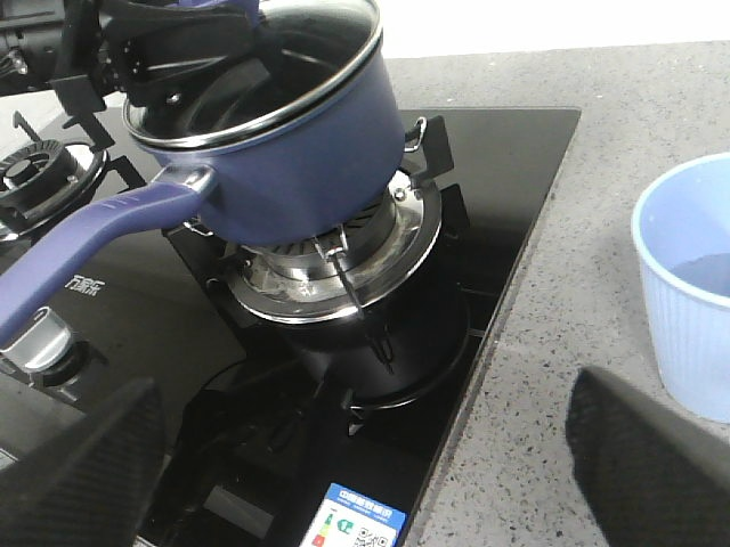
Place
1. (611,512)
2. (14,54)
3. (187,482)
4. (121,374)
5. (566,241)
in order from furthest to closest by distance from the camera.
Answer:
1. (121,374)
2. (566,241)
3. (187,482)
4. (14,54)
5. (611,512)

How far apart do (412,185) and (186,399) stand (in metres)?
0.226

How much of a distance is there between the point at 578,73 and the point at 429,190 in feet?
0.633

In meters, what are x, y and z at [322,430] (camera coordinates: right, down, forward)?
(-0.028, 0.100, 0.331)

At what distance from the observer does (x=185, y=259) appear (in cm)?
44.4

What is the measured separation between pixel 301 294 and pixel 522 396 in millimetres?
168

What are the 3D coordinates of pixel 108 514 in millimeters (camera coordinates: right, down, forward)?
(-43, 42, 93)

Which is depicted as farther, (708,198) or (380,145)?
(380,145)

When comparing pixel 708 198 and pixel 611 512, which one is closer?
pixel 611 512

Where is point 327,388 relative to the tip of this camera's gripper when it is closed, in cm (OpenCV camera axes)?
(-2.7, 4.7, 23.3)

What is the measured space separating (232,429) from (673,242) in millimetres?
270

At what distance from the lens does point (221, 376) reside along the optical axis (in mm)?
385

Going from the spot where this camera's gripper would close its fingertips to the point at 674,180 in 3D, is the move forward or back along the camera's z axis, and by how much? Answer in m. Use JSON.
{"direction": "forward", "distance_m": 0.126}

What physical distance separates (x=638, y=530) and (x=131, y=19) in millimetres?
311

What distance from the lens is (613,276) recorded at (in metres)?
0.344

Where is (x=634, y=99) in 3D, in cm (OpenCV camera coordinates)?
(21.3, -13.0, 45.2)

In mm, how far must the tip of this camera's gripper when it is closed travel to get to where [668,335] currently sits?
175

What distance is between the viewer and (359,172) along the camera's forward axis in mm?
334

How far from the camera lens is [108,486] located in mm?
93

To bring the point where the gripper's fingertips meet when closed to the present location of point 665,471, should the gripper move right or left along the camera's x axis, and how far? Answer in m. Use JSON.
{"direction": "right", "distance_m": 0.044}

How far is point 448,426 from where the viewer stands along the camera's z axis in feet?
1.010

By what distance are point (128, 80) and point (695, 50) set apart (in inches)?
17.40

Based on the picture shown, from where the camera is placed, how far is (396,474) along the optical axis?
298 mm

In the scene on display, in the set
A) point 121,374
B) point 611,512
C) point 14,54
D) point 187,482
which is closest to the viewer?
point 611,512

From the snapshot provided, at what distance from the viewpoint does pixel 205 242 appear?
1.404 ft

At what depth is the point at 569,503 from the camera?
0.266 m

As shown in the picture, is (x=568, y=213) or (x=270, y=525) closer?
(x=270, y=525)
